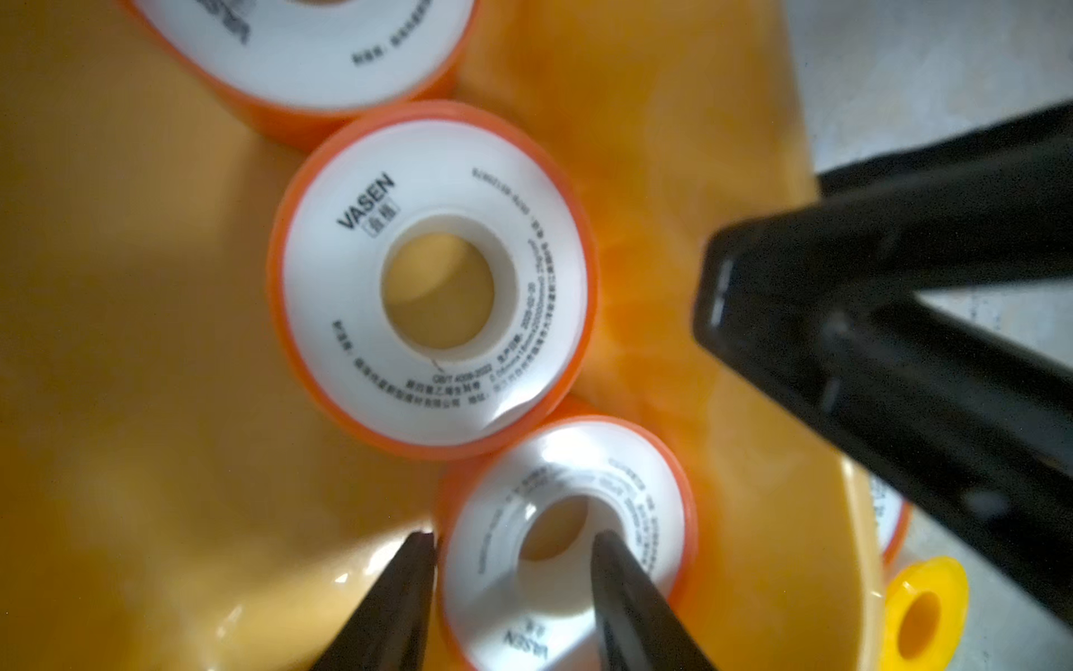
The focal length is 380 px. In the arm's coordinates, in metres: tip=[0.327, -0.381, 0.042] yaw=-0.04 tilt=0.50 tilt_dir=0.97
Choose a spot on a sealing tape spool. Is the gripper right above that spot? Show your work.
Sealing tape spool: at (422, 169)
Where the gripper would land: (520, 549)
Offset right in the picture ~ -0.022 m
Offset up in the picture ~ 0.085 m
Picture right, in the arm's axes = (cos(yaw), sin(yaw)) = (cos(-0.04), sin(-0.04)) = (0.999, -0.040)
Picture up, in the arm's axes = (-sin(yaw), cos(yaw)) = (0.040, 0.999)
Move = offset right * picture right + offset up * picture up = -0.022 * (0.999, -0.040) + 0.085 * (0.040, 0.999) = (-0.019, 0.086) m
New position = tip + move = (0.327, -0.381) + (-0.019, 0.086) = (0.308, -0.295) m
Length of the move = sqrt((-0.019)**2 + 0.086**2) = 0.088 m
Lined up (within 0.02 m)? 0.088 >= 0.02, so no
